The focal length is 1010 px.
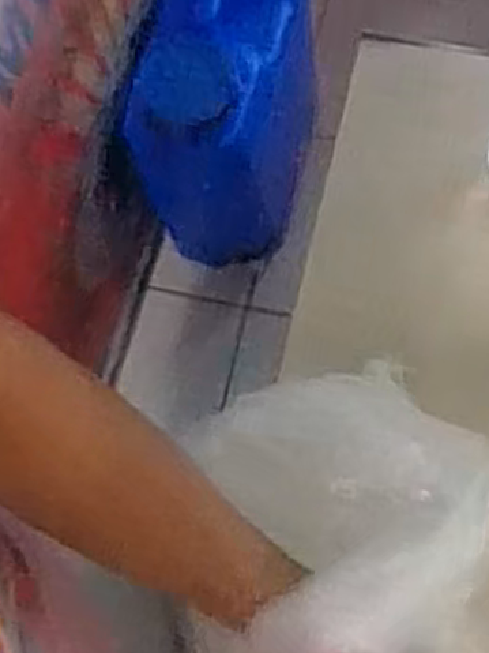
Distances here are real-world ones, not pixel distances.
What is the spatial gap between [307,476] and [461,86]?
345mm

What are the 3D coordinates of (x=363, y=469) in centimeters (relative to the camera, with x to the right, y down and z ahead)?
(6.5, 7.8, 54.8)

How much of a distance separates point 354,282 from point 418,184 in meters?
0.086

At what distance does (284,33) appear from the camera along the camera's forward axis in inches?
52.06

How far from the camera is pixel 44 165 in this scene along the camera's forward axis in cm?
112.6

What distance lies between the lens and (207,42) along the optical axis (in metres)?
1.279

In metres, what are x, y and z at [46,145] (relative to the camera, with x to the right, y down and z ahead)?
(-0.202, -0.183, 1.120)

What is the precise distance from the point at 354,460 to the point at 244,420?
0.081m

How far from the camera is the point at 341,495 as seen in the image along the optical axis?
0.543 meters

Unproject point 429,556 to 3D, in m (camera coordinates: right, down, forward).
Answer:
(0.093, 0.115, 0.494)

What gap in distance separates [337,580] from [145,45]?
94.3 cm

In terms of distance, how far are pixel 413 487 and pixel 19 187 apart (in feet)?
2.241

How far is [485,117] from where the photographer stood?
745 millimetres

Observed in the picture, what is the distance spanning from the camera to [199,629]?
633 mm

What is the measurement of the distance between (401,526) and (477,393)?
9.49 inches

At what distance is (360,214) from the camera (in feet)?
2.556

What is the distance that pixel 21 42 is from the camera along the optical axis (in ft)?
3.472

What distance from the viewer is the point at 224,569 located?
0.511 metres
